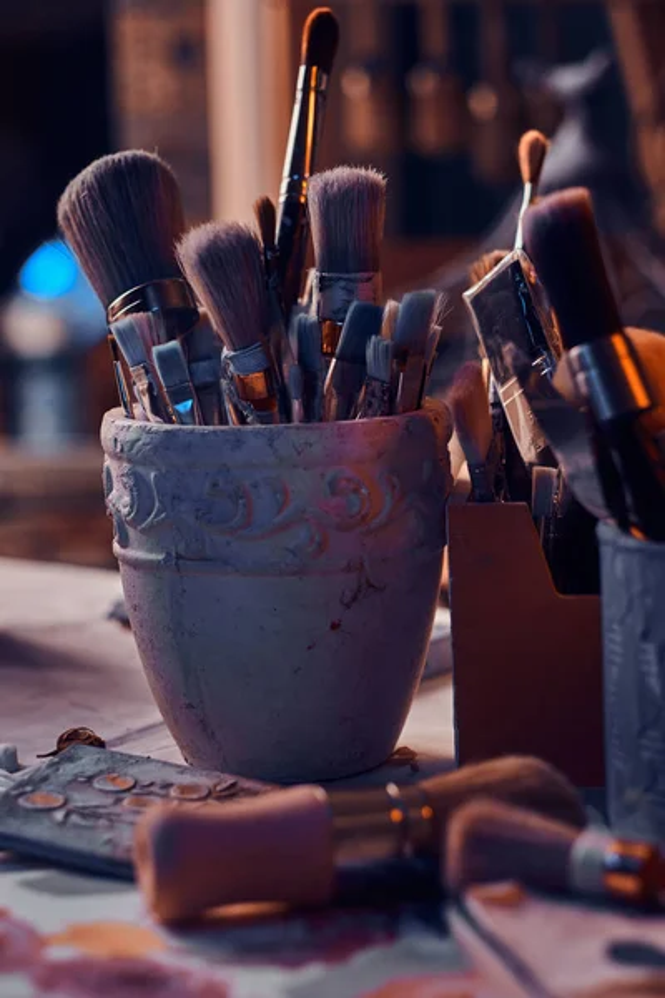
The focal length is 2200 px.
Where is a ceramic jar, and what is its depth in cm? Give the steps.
Pixel: (281, 582)
Opposite edges: (265, 426), (301, 779)
Span in pixels = √((301 − 265)² + (779 − 426)²) = 355 px
Actual span ≈ 13.4 cm
Distance from the camera = focal length × actual span ÷ span in pixels = 2200 × 13.4 ÷ 355 = 83.0 cm
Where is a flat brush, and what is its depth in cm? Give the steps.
Pixel: (318, 837)
Opposite edges: (138, 877), (567, 784)
Span in pixels = √((567 − 138)² + (877 − 784)²) = 439 px
Actual span ≈ 14.2 cm
Distance from the camera = focal length × actual span ÷ span in pixels = 2200 × 14.2 ÷ 439 = 71.2 cm
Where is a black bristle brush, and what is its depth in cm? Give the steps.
Pixel: (305, 147)
Opposite edges: (285, 313), (321, 7)
Span in pixels = √((321 − 285)² + (313 − 7)²) = 308 px
Actual span ≈ 12.7 cm
Distance from the camera = focal length × actual span ÷ span in pixels = 2200 × 12.7 ÷ 308 = 90.7 cm
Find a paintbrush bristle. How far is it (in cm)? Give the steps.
Pixel: (572, 265)
Opposite edges: (552, 195), (592, 340)
Span in pixels = √((592 − 552)² + (340 − 195)²) = 150 px
Actual span ≈ 5.0 cm
Distance from the camera = focal length × actual span ÷ span in pixels = 2200 × 5.0 ÷ 150 = 73.3 cm
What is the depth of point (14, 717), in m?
0.961
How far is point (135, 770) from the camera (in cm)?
81.8
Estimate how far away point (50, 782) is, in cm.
80.8
